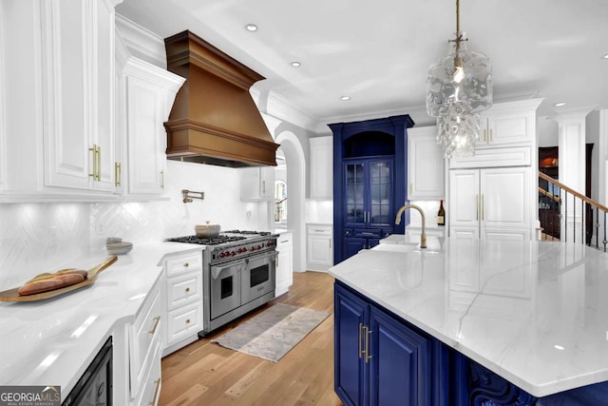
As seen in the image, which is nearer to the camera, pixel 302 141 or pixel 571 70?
pixel 571 70

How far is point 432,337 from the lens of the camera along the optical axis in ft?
3.94

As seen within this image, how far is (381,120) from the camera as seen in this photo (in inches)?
210

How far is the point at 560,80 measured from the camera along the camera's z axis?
4035 mm

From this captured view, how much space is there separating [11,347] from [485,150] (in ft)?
16.5

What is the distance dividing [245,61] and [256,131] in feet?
2.50

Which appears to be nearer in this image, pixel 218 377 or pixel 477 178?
pixel 218 377

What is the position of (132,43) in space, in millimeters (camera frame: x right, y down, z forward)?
(-1518, -1413, 2824)

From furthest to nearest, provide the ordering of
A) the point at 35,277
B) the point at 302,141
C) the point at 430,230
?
the point at 302,141 → the point at 430,230 → the point at 35,277

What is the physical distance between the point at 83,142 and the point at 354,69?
307 cm

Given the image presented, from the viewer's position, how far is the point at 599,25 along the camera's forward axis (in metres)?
2.78

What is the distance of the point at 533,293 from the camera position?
1.41 metres

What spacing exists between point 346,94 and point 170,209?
2.90m

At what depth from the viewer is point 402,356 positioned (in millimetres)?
1331

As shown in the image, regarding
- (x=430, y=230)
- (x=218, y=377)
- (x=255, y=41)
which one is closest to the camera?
(x=218, y=377)

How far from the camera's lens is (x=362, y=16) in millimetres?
2654

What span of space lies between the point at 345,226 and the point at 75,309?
15.3 ft

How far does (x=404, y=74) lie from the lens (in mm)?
3881

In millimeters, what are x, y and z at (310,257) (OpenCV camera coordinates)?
(116, 1017, 5988)

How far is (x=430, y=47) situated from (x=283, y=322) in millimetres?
3217

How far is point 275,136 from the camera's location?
4965 millimetres

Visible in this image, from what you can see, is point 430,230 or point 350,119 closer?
point 430,230

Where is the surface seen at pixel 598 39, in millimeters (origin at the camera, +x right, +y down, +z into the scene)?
(2785, -1548, 3021)
